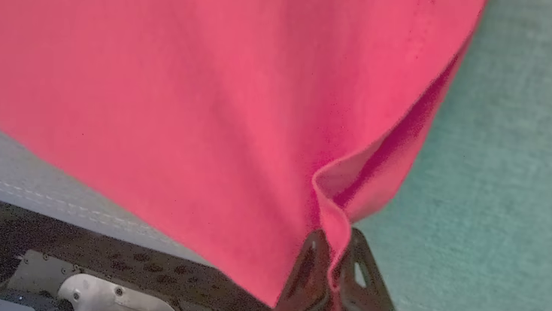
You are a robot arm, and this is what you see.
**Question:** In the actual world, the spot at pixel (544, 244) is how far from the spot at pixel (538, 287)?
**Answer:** 0.016 meters.

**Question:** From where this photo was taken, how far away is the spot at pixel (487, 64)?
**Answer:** 0.106 meters.

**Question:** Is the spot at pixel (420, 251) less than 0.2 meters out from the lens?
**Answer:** Yep.

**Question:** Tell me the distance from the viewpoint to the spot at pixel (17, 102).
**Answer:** 0.173 meters.

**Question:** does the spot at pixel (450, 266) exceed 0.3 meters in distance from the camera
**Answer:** Nope.

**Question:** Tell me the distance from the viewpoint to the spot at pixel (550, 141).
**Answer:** 0.103 meters.

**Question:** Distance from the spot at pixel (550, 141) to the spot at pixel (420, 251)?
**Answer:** 0.054 meters.

